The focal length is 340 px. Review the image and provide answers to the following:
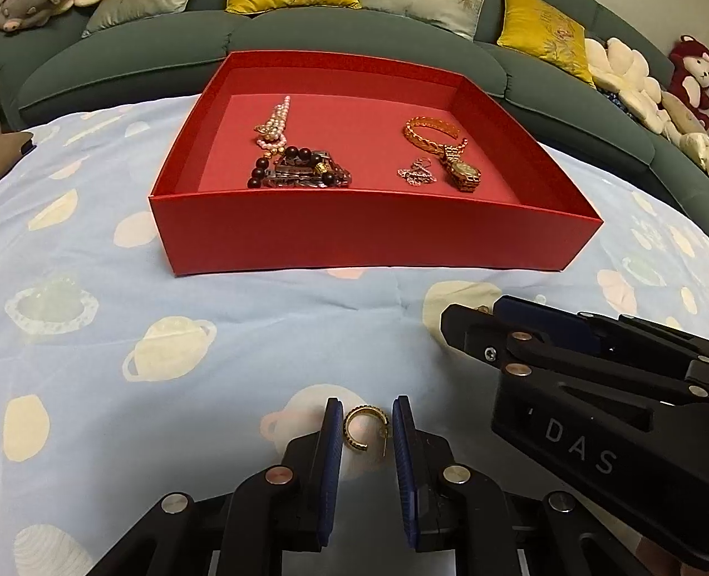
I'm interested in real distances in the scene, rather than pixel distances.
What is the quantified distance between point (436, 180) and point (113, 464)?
0.848 feet

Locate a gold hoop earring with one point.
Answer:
(360, 433)

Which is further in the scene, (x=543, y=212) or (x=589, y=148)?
(x=589, y=148)

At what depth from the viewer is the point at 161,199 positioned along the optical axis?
0.388 ft

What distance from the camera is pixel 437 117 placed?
1.059 feet

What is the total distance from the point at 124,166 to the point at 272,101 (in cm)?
15.2

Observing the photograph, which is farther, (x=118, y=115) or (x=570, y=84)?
(x=570, y=84)

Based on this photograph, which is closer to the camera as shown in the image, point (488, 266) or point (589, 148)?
point (488, 266)

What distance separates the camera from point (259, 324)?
5.86 inches

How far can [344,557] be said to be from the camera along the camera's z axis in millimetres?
94

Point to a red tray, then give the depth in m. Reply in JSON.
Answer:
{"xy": [369, 235], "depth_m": 0.158}

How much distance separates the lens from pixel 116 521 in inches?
3.31

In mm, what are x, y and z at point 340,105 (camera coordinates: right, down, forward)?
(-15, -178, 302)

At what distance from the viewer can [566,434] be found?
59mm

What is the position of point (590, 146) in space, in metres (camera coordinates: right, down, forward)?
(0.723, -0.468, 0.831)

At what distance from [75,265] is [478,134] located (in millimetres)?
339

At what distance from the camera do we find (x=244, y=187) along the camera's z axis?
20.4 centimetres

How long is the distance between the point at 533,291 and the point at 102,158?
1.080ft

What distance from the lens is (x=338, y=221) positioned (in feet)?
0.486
